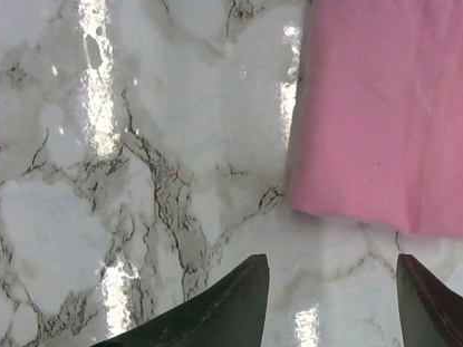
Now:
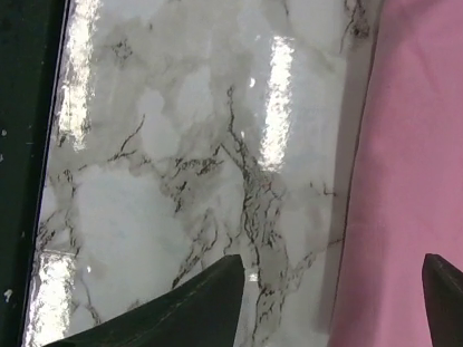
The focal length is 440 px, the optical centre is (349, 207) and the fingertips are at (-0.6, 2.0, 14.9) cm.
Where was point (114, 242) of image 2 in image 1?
[41, 245]
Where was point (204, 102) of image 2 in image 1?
[102, 107]
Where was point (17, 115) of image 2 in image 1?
out of view
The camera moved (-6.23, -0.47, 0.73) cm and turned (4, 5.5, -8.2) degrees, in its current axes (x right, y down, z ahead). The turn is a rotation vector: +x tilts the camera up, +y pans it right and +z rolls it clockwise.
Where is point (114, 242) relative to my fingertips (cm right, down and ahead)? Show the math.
Match in image 1: (41, 245)
Lens distortion: small
Corrected for the turn = (41, 245) rotated by (-4, -5.5, 8.2) degrees = (-33, 229)
Parallax in x = -33 - 114 = -147 px
Pixels from centre = -33 - 349 = -382 px
Depth = (focal length · move right - pixels from centre · move ahead) / parallax = (440 · (-6.23) - (-382) · 0.73) / (-147) = (-2741.2 - (-278.86)) / (-147) = -2462.34 / (-147) = 16.8 cm
Right of the camera = (x - centre x) · depth / focal length = (114 - 349) · 16.8 / 440 = -9.0 cm
Down from the camera = (y - centre y) · depth / focal length = (242 - 207) · 16.8 / 440 = 1.3 cm
From the fingertips = (right, down, depth) - fingertips = (-9.0, 1.3, 16.8) - (-0.6, 2.0, 14.9) = (-8.4, -0.7, 1.9) cm
Between the fingers? no
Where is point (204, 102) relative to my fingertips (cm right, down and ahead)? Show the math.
Match in image 1: (102, 107)
Lens distortion: small
Corrected for the turn = (102, 107) rotated by (-4, -5.5, 8.2) degrees = (64, 95)
Parallax in x = 64 - 204 = -140 px
Pixels from centre = 64 - 349 = -285 px
Depth = (focal length · move right - pixels from centre · move ahead) / parallax = (440 · (-6.23) - (-285) · 0.73) / (-140) = (-2741.2 - (-208.05)) / (-140) = -2533.15 / (-140) = 18.1 cm
Right of the camera = (x - centre x) · depth / focal length = (204 - 349) · 18.1 / 440 = -6.0 cm
Down from the camera = (y - centre y) · depth / focal length = (102 - 207) · 18.1 / 440 = -4.3 cm
From the fingertips = (right, down, depth) - fingertips = (-6.0, -4.3, 18.1) - (-0.6, 2.0, 14.9) = (-5.4, -6.3, 3.2) cm
Between the fingers? no
